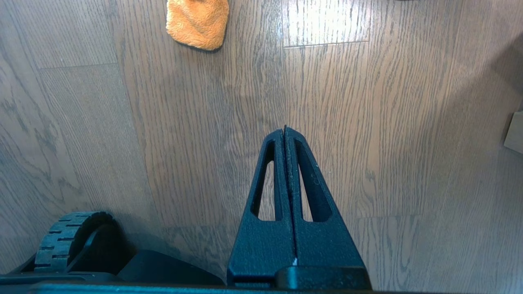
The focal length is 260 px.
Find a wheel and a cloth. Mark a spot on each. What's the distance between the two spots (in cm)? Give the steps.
Wheel: at (71, 230), depth ≈ 40.8 cm
Cloth: at (197, 16), depth ≈ 34.3 cm
Gap in the image plane ≈ 36.9 cm
Depth gap = 40.8 - 34.3 = 6.5 cm
Distance = √(gap in the image plane² + depth gap²) = √(36.9² + 6.5²) = 37.5 cm
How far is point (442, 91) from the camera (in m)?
0.409
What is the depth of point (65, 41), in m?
0.390
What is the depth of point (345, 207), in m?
0.487
